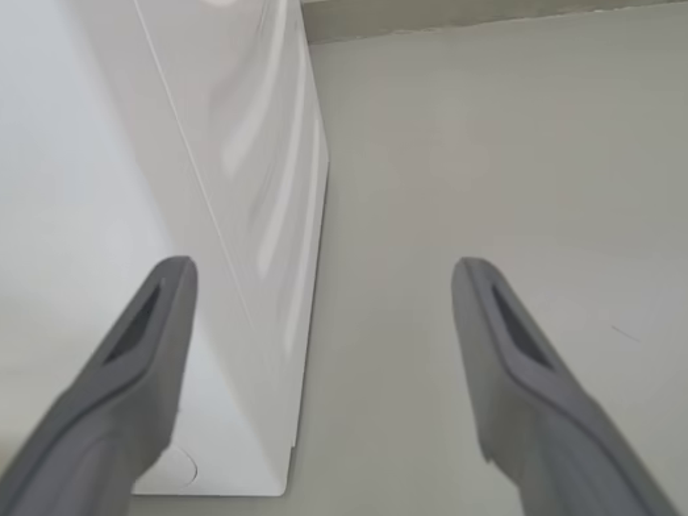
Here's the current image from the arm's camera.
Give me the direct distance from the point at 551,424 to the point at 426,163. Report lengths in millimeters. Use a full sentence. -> A straight line from the point at 551,424 to the point at 426,163 would be 739 mm long.
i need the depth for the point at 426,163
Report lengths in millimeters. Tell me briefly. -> The depth of the point at 426,163 is 800 mm.
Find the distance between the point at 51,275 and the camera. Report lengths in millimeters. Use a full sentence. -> Looking through the camera, the point at 51,275 is about 319 mm away.
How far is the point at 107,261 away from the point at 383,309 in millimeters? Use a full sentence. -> distance from the point at 107,261 to the point at 383,309 is roughly 373 mm
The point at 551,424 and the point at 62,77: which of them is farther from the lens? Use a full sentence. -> Between the point at 551,424 and the point at 62,77, the object deeper in the scene is the point at 62,77.
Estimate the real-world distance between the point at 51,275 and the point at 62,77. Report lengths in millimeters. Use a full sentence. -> The direct distance between the point at 51,275 and the point at 62,77 works out to 120 mm.
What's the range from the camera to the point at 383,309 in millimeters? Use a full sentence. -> The point at 383,309 appears at a camera distance of 644 mm.
